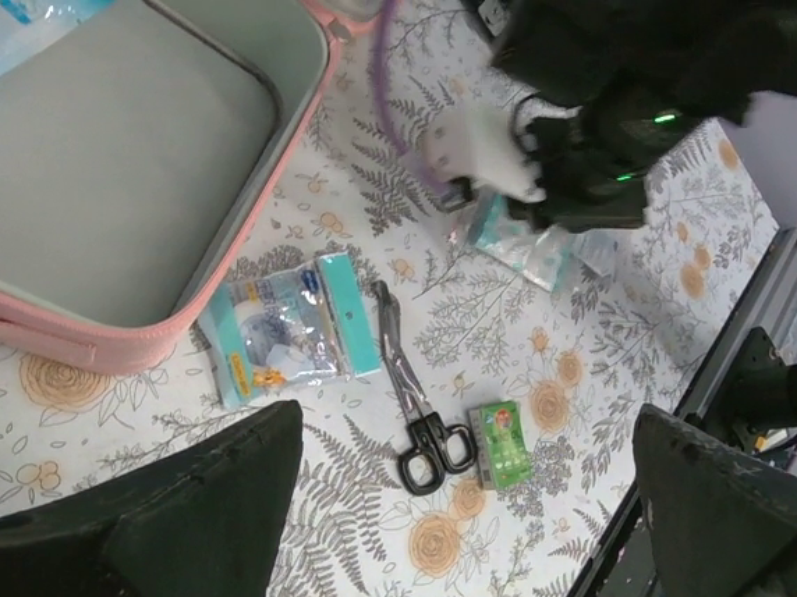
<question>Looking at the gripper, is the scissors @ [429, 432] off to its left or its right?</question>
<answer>left</answer>
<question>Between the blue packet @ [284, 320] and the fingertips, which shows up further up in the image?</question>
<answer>the blue packet @ [284, 320]</answer>
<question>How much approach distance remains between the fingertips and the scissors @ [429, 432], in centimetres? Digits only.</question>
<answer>13.4</answer>
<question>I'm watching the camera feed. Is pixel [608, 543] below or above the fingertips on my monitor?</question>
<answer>below</answer>
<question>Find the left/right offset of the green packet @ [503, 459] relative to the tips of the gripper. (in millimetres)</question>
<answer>right: 25</answer>
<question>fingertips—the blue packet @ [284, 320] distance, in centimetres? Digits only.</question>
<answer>23.2</answer>
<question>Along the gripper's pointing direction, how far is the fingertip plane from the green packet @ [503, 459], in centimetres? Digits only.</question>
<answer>12.7</answer>
